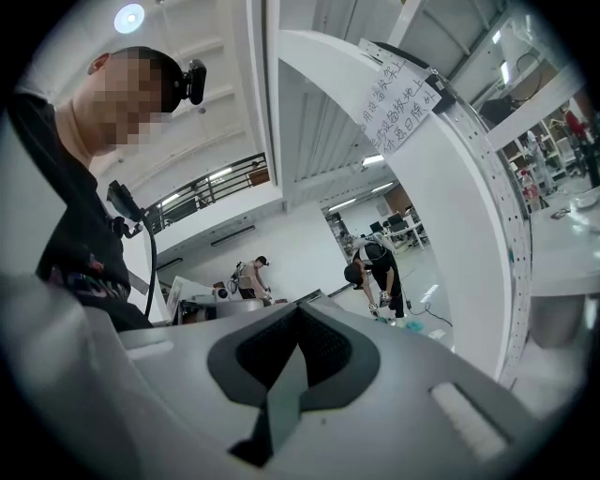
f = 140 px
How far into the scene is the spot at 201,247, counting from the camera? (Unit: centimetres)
The spot at 201,247 appears at a camera distance of 365 cm.

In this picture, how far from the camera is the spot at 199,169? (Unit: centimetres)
Measured from the camera, the spot at 199,169 is 361 cm away.

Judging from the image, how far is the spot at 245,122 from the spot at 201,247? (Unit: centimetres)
A straight line from the spot at 245,122 to the spot at 201,247 would be 395 cm long.

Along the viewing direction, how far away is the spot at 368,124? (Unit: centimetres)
The estimated depth of the spot at 368,124 from the camera is 43 cm.

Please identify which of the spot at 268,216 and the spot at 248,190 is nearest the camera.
The spot at 268,216 and the spot at 248,190 differ in depth, and the closer of them is the spot at 248,190.

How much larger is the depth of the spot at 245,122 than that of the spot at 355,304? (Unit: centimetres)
The depth gap between the spot at 355,304 and the farther spot at 245,122 is 53 cm.

